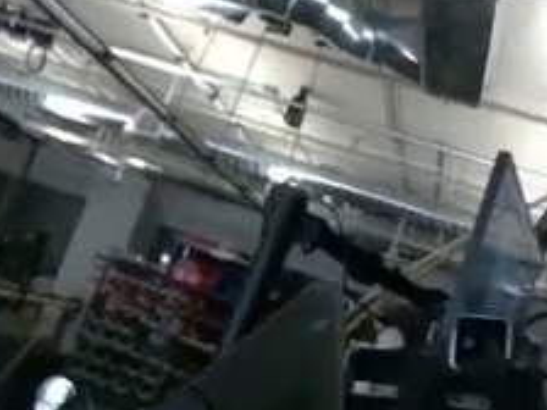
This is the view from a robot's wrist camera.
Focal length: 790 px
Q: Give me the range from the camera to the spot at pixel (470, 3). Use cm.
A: Close to 292.4 cm.
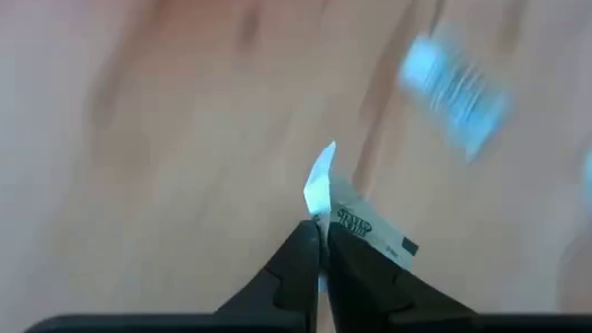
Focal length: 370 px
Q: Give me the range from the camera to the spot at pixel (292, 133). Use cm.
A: Close to 16.1 cm.
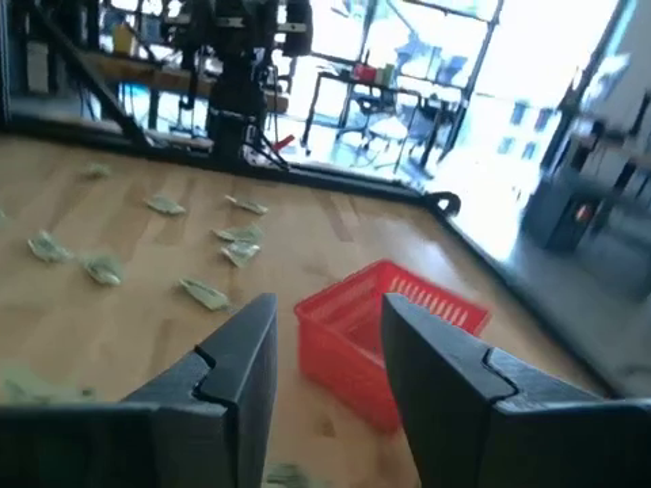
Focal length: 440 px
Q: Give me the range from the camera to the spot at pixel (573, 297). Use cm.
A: Close to 282.2 cm.
